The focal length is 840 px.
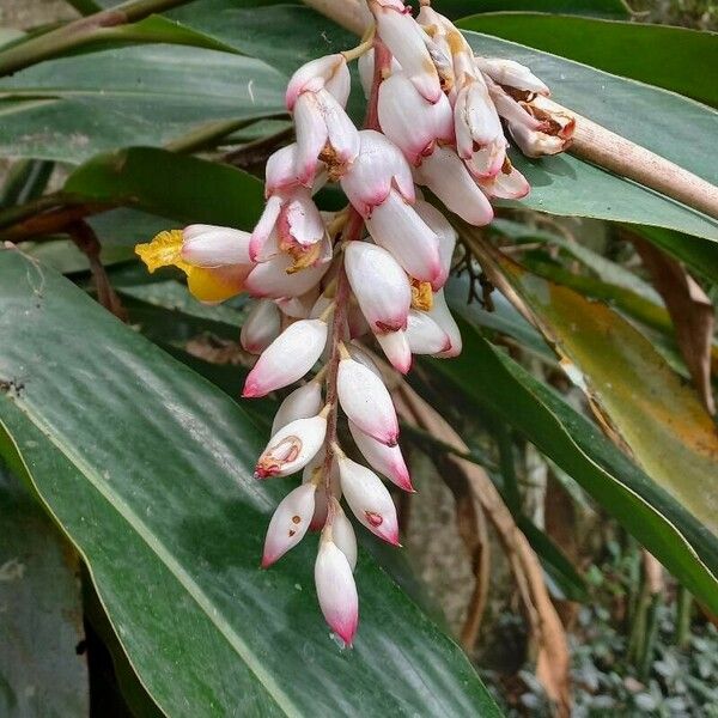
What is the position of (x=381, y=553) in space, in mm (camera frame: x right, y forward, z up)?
(17, 656, -152)

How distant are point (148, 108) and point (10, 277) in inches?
12.6

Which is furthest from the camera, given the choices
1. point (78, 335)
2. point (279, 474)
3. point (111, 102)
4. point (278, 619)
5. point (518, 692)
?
point (518, 692)

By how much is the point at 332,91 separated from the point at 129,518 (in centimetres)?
18

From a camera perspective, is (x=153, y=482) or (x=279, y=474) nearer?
(x=279, y=474)

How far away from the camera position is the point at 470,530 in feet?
3.30

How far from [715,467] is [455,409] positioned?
68 centimetres

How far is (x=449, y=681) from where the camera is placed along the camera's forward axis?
0.35m

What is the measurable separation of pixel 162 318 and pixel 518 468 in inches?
36.2

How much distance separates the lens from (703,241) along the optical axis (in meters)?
0.44

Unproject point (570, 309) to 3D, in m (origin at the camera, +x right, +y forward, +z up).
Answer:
(0.14, 0.56, 0.03)

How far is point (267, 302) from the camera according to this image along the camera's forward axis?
1.07 feet

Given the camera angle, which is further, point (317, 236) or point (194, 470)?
point (194, 470)

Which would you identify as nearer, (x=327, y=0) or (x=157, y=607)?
(x=157, y=607)

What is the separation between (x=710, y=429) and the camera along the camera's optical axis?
525 mm

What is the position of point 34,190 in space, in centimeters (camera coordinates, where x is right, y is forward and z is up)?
(-32, 83, 17)

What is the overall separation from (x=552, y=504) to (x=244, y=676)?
164cm

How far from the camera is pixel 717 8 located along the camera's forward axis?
1.57 m

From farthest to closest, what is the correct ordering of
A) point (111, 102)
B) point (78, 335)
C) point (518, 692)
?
point (518, 692)
point (111, 102)
point (78, 335)

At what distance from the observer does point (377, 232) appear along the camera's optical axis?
11.4 inches

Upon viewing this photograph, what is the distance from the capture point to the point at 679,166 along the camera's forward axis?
36cm

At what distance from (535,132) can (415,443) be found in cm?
71

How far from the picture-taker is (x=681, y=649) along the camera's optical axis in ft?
5.24
